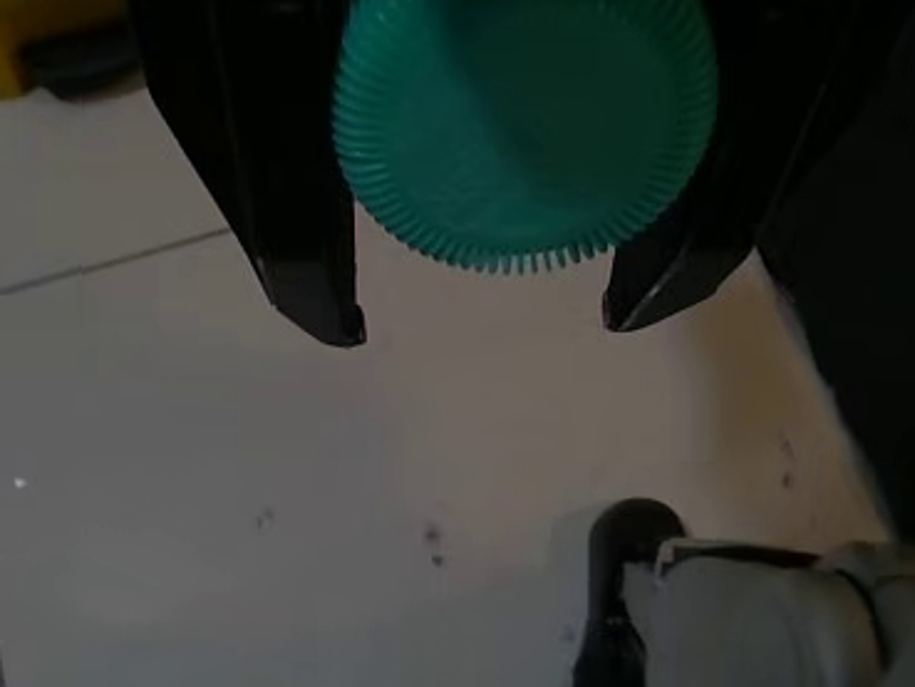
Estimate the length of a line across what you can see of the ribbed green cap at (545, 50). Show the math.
Actual size ≈ 2.6 cm
Edge pixels: (338, 50), (715, 50)
Size in the image = 715 - 338 = 377 px
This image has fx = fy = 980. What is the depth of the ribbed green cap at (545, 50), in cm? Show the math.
Depth = focal length × actual size / size in the image = 980 × 2.6 / 377 = 6.8 cm
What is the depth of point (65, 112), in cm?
69.4
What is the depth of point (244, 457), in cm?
63.7
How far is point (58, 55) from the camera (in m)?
0.665
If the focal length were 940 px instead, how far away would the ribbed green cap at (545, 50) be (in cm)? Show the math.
Depth = focal length × actual size / size in the image = 940 × 2.6 / 377 = 6.5 cm
